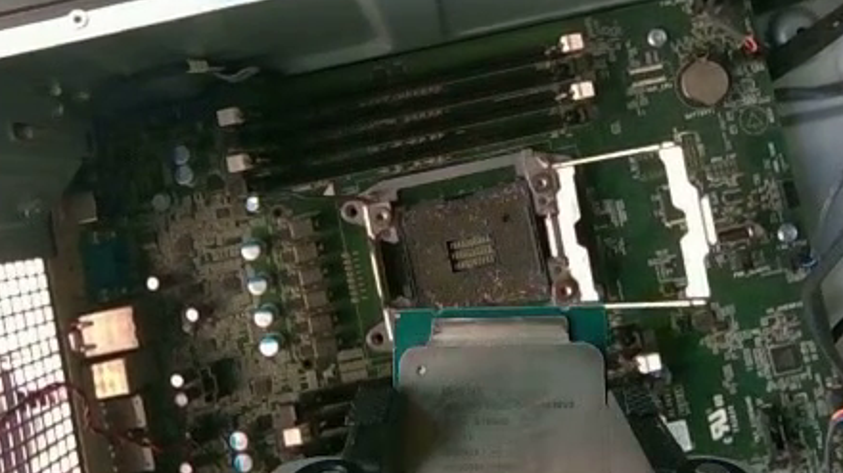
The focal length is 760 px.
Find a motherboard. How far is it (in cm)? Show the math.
Pixel: (591, 157)
Edge pixels: (143, 342), (802, 234)
Span in pixels = sqrt((802 - 143)^2 + (342 - 234)^2) = 668 px
True span ≈ 28.2 cm
Depth = focal length * true span / span in pixels = 760 * 28.2 / 668 = 32.1 cm
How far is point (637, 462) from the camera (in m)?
0.128
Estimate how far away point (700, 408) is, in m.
0.321
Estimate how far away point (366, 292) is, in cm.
32.7
